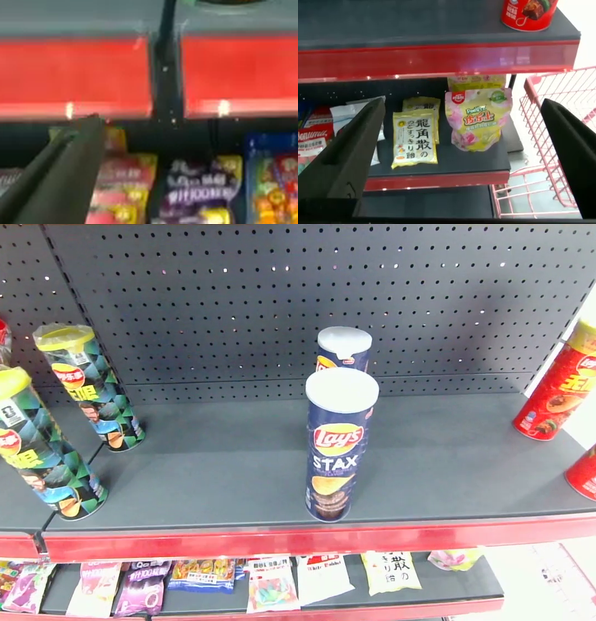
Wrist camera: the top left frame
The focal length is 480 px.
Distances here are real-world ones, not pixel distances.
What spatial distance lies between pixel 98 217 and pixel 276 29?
1.449 feet

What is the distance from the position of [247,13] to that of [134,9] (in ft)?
0.204

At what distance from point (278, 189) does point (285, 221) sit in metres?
0.049

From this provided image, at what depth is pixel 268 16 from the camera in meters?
0.254

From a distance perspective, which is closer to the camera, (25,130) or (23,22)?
(23,22)

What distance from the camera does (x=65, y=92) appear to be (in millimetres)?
275

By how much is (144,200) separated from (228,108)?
42.2 cm

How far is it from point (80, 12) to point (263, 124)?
1.511 ft

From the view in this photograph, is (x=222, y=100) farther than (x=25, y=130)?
No

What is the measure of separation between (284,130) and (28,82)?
0.485 m

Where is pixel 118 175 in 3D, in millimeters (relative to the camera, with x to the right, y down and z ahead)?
(-42, 92, 703)

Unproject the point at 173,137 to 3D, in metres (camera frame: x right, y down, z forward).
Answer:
(0.038, 0.040, 0.728)

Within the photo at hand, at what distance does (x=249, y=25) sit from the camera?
250 millimetres

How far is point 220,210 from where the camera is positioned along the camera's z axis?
630 mm

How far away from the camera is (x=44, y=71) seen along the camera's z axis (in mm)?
274

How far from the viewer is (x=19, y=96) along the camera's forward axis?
28.1 cm

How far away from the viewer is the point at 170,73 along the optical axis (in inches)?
10.51

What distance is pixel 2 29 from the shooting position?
0.276m

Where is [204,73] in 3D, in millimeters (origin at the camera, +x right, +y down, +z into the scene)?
(29, -20, 255)

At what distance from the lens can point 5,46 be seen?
0.903 ft
